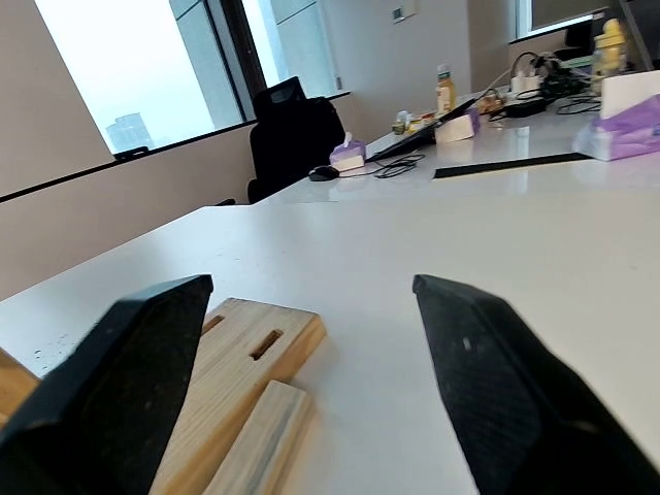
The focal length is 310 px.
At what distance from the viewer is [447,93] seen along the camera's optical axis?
45.84 inches

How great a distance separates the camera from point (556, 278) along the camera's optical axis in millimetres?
281

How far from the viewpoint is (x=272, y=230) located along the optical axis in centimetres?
62.0

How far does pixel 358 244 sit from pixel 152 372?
15.76 inches

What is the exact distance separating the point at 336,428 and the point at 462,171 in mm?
557

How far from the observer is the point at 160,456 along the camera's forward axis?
7.4cm

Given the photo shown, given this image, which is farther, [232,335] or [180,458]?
[232,335]

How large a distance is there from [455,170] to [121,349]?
2.208ft

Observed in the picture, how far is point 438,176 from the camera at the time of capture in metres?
0.624

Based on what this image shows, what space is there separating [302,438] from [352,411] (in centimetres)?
3.8

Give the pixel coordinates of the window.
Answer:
[135,73]

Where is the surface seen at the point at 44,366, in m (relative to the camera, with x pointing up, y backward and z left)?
(-0.128, -0.397, 0.351)

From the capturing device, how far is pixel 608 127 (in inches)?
18.44

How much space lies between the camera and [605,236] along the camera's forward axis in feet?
1.030

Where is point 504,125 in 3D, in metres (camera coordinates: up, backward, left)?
(0.391, -0.869, -0.512)

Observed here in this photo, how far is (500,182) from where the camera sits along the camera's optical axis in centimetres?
52.0

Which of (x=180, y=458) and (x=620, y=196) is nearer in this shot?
(x=180, y=458)

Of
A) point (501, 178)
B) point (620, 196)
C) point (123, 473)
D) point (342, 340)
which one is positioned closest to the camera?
point (123, 473)
